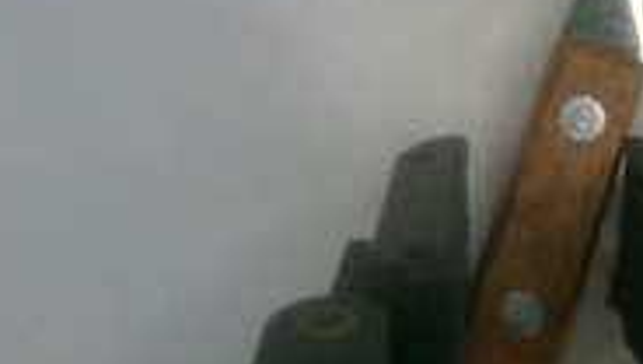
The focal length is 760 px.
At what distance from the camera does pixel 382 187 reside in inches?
4.49

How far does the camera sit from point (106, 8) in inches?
4.96

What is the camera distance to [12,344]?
123 mm

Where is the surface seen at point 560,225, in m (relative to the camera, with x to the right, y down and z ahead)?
(0.027, 0.005, 0.083)

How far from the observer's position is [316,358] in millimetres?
64

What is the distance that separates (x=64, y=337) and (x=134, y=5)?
0.167ft

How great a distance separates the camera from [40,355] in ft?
0.401

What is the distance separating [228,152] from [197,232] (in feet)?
0.042

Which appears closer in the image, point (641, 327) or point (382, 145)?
point (641, 327)

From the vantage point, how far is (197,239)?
0.391ft

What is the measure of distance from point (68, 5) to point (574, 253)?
0.088 meters

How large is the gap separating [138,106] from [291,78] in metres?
0.024

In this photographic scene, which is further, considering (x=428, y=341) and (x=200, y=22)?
(x=200, y=22)

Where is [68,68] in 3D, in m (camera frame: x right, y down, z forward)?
(-0.038, -0.018, 0.126)

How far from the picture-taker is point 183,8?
0.123 meters

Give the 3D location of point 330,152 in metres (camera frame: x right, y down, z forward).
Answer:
(0.002, -0.005, 0.116)

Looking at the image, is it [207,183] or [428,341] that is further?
[207,183]

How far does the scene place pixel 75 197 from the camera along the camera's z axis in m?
0.124

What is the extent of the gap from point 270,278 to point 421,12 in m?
0.046

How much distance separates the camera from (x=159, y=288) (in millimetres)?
119

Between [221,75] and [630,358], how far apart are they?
7.4 cm
